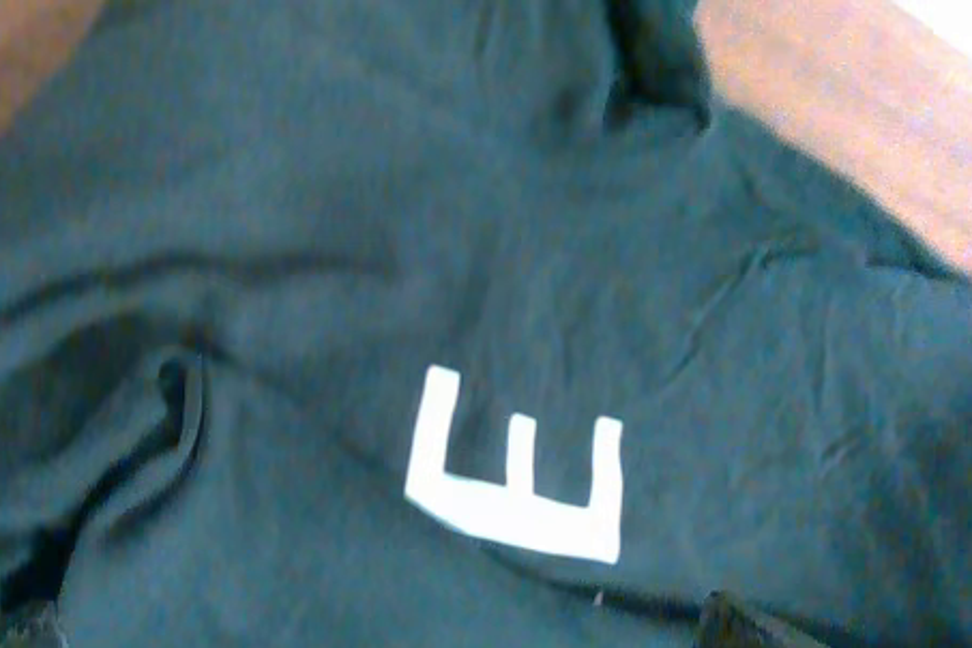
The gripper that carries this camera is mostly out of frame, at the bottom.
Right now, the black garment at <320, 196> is 0.152 m from the gripper tips.
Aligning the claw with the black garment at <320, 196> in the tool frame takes 0.020 m left and 0.031 m up.
